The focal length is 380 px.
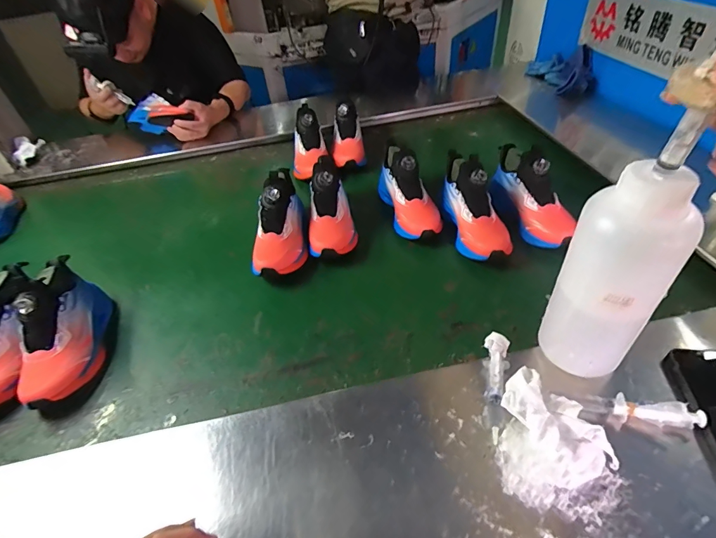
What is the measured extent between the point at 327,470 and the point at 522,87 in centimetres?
139.5

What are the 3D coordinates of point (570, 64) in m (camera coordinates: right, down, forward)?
(0.587, -0.564, 1.057)

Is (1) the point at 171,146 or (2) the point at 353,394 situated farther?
(1) the point at 171,146

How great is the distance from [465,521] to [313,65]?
1.53 metres

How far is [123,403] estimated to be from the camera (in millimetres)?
527

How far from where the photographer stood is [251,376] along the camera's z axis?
1.742ft

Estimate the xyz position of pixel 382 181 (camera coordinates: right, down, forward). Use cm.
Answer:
(5.1, -18.5, 80.6)

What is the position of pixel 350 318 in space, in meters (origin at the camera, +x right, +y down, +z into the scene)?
(-0.012, 0.078, 0.605)

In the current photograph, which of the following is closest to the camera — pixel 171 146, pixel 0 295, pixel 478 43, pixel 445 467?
pixel 445 467

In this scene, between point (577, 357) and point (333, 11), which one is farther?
point (333, 11)

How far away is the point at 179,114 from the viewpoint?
37.57 inches

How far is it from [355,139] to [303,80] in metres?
0.79

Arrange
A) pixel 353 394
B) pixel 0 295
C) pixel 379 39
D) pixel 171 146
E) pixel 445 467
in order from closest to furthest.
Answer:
1. pixel 445 467
2. pixel 353 394
3. pixel 0 295
4. pixel 171 146
5. pixel 379 39

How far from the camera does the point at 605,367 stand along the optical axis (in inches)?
17.60

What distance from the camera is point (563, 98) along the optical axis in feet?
3.60

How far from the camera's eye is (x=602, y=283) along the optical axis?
36.8 cm

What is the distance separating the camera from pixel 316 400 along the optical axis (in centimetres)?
47.1

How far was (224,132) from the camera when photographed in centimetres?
110.4

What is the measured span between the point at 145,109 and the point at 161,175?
167mm

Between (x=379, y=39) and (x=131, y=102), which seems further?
(x=379, y=39)

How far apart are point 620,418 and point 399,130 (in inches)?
33.27

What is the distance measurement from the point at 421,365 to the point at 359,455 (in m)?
0.15

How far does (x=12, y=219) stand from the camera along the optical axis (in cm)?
83.3
